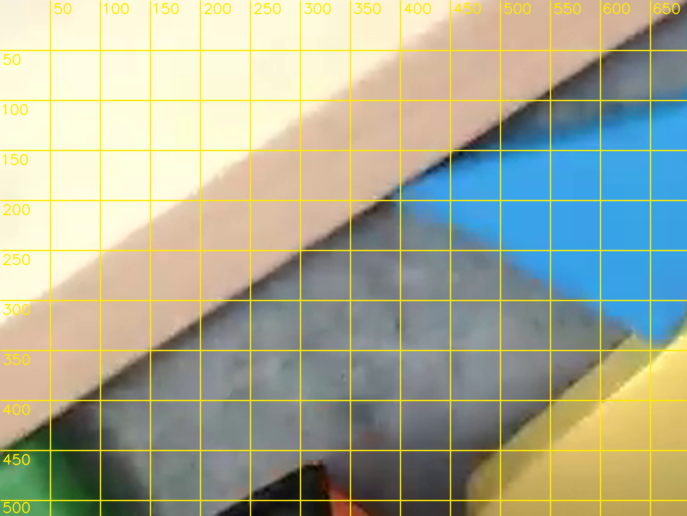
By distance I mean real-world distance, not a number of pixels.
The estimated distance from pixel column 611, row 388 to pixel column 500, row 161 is 3 centimetres.
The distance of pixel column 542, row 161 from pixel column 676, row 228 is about 2 centimetres.
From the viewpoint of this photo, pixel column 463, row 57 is 11 centimetres away.
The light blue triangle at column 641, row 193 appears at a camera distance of 11 centimetres.
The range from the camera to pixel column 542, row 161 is 11 centimetres.
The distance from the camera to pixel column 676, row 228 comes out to 12 centimetres.
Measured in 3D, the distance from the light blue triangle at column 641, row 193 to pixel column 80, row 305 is 6 centimetres.
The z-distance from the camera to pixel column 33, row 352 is 12 centimetres.
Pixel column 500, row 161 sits 11 centimetres from the camera.
